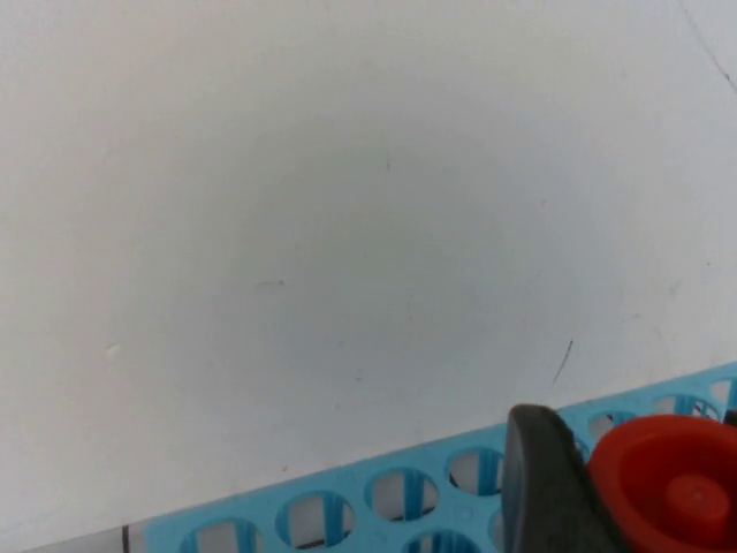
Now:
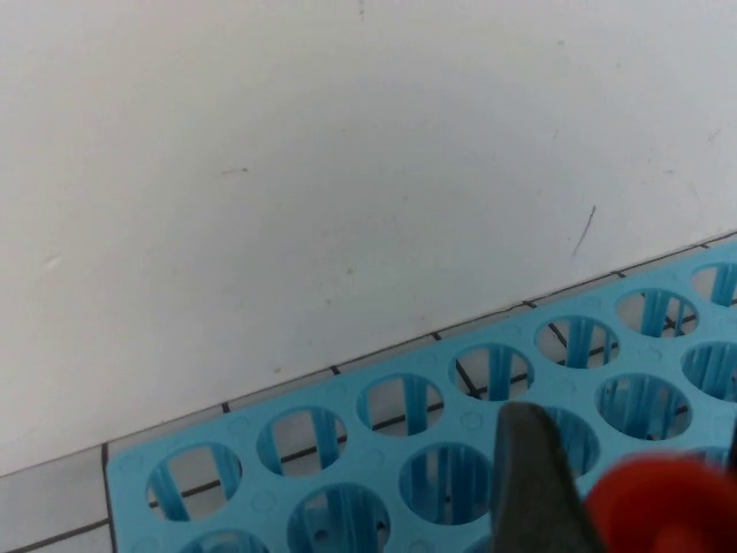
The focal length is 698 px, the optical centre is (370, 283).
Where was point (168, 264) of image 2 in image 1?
[202, 363]
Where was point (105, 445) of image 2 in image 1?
[125, 527]
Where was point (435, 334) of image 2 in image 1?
[429, 444]
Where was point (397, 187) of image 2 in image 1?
[403, 310]
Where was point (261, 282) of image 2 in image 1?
[279, 386]
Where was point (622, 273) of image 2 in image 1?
[593, 401]
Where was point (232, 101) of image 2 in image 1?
[275, 231]
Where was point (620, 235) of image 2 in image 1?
[593, 368]
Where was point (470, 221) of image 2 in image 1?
[463, 345]
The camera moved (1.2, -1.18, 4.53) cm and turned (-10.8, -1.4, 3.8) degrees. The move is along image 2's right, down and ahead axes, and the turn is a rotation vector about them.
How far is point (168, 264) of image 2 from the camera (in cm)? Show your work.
Match in image 1: (202, 363)
Lens distortion: small
Without the rotation = (202, 363) rotated by (10.8, 1.4, -3.8) degrees = (222, 241)
Parallax in x = 222 − 168 = 54 px
Pixels from centre = 222 − 370 = -148 px
Depth = (focal length × move right − pixels from centre × move ahead) / parallax = (698 × 1.2 − (-148) × 4.53) / 54 = (837.6 − (-670.44)) / 54 = 1508.04 / 54 = 27.9 cm
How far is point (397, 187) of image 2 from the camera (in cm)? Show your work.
Match in image 1: (403, 310)
Lens distortion: small
Without the rotation = (403, 310) rotated by (10.8, 1.4, -3.8) degrees = (418, 175)
Parallax in x = 418 − 397 = 21 px
Pixels from centre = 418 − 370 = 48 px
Depth = (focal length × move right − pixels from centre × move ahead) / parallax = (698 × 1.2 − 48 × 4.53) / 21 = (837.6 − 217.44) / 21 = 620.16 / 21 = 29.5 cm
